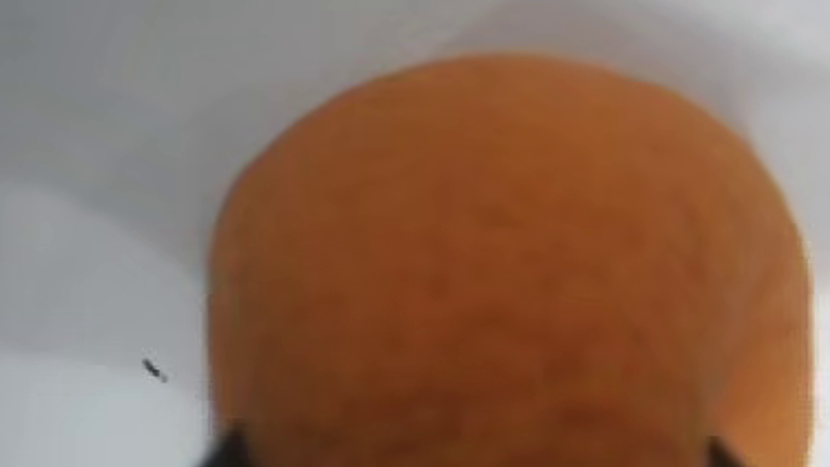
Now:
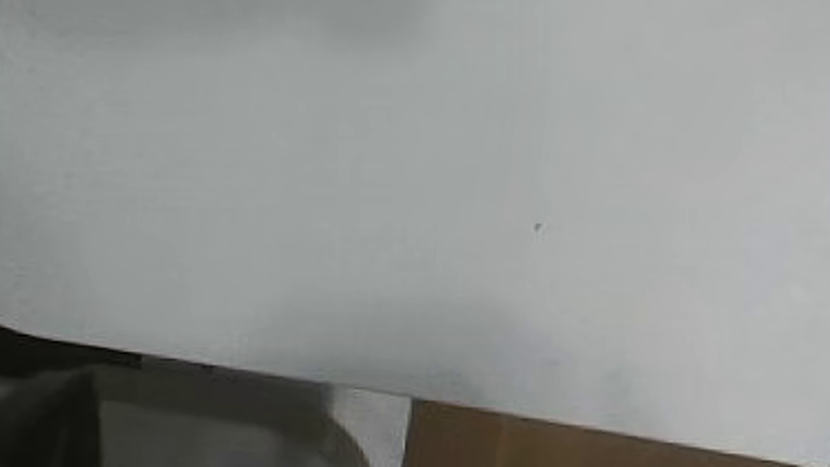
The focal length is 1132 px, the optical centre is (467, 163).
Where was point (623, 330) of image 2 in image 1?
out of view
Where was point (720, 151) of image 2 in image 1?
out of view
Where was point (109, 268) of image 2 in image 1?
out of view
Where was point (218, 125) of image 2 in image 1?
out of view
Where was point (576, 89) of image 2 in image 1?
out of view
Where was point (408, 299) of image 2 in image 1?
out of view
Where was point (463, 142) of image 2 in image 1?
out of view
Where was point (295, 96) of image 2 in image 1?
out of view
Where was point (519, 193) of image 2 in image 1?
out of view
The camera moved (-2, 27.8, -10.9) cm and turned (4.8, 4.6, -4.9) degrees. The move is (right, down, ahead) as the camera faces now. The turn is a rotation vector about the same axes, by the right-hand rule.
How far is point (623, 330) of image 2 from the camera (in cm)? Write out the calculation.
In image 1: out of view, so can't triangulate
Depth ≈ 31.4 cm
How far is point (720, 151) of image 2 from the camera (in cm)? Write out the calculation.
In image 1: out of view, so can't triangulate
Depth ≈ 30.4 cm
